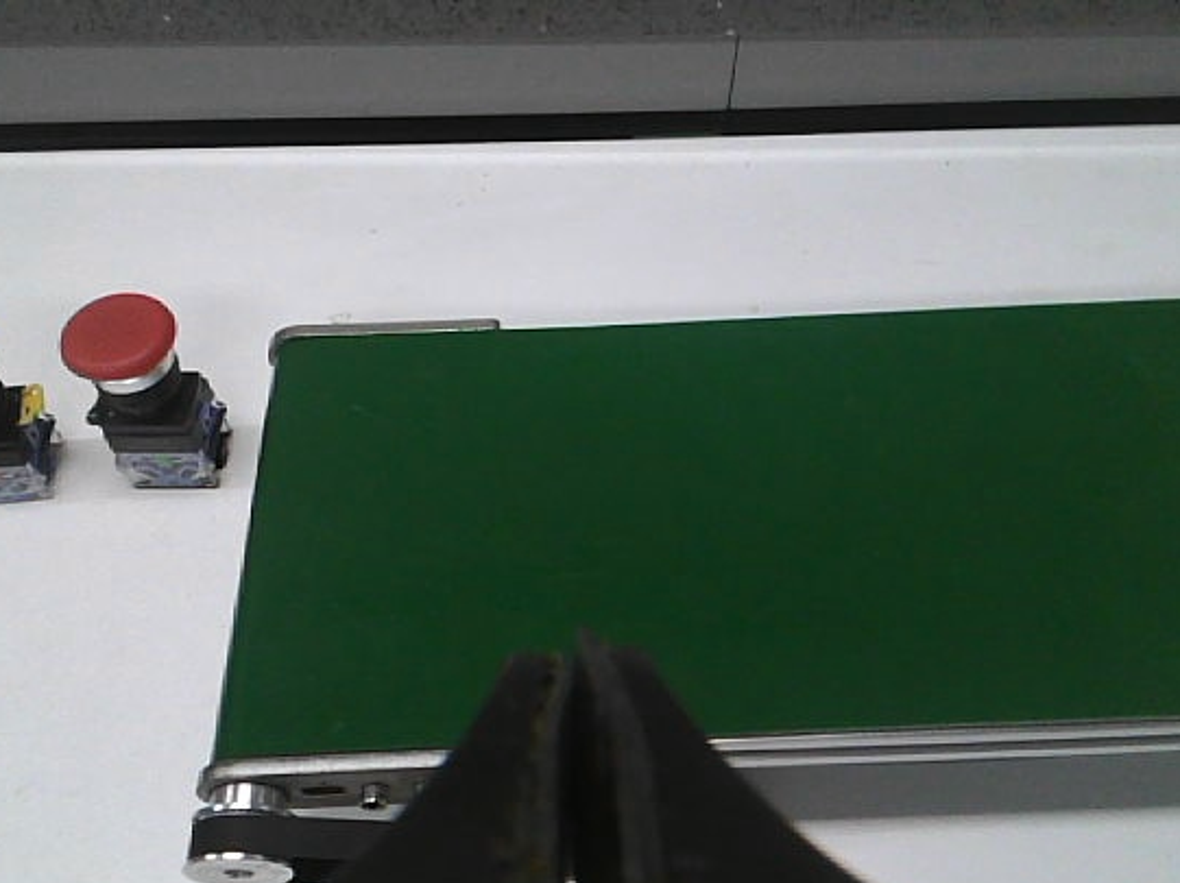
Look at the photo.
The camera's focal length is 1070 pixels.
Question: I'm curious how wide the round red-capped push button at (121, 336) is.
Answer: Approximately 37 mm.

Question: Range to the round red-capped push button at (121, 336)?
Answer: Approximately 363 mm.

